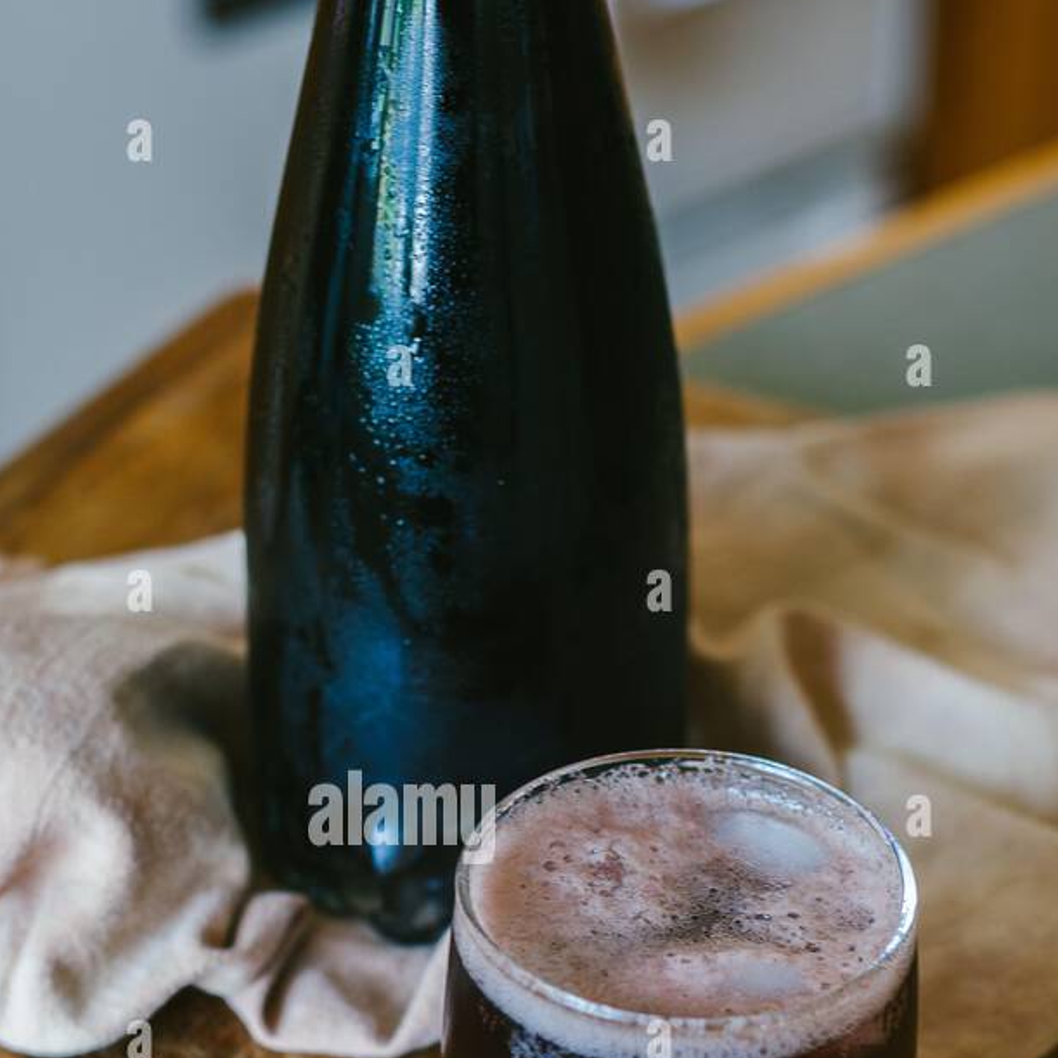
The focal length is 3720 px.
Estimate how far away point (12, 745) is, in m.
0.761
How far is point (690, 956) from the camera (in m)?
0.658
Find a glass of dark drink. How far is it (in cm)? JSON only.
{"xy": [676, 1048], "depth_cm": 63.3}
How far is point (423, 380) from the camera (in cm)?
71.7
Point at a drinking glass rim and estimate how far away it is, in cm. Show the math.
Position in the image: (651, 1013)
Edge pixels: (454, 897), (916, 887)
Apparent span = √((916 − 454)² + (897 − 887)²) = 462 px
Real span ≈ 8.0 cm
Distance from the camera = focal length × real span / apparent span = 3720 × 8.0 / 462 = 64.4 cm
